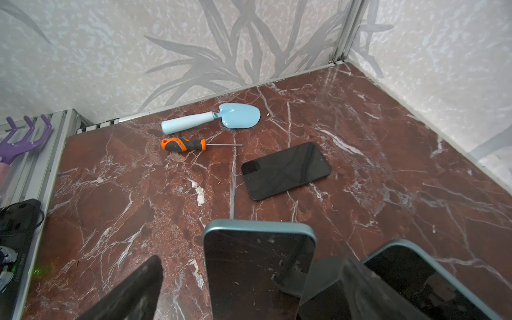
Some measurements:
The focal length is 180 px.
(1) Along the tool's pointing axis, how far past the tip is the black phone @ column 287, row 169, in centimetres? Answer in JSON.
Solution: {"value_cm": 21.0}
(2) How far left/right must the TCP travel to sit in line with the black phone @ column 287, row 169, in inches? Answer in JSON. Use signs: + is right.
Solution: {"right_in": 2.4}
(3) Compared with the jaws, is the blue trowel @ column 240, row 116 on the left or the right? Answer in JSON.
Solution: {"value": "left"}
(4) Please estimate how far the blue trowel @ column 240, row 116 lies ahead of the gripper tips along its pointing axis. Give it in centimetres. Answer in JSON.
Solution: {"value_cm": 31.2}
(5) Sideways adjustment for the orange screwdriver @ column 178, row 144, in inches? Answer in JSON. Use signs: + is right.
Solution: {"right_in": -5.2}
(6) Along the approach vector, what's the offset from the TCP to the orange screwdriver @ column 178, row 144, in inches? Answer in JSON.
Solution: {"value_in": 9.5}
